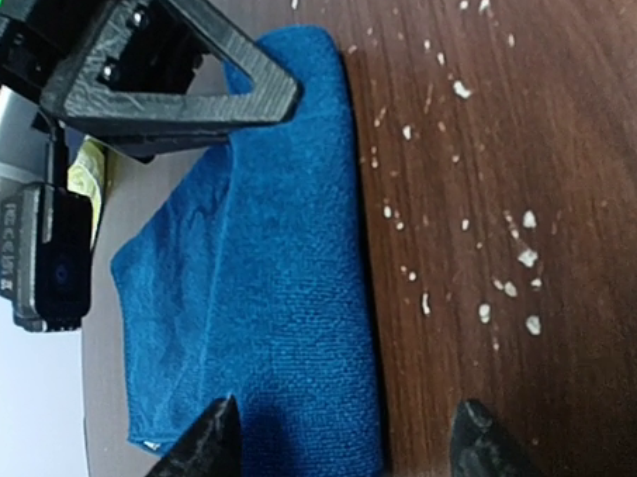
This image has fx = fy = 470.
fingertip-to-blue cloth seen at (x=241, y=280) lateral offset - left 3 cm
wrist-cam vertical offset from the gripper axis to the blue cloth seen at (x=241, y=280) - up 1 cm
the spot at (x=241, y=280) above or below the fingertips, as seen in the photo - above
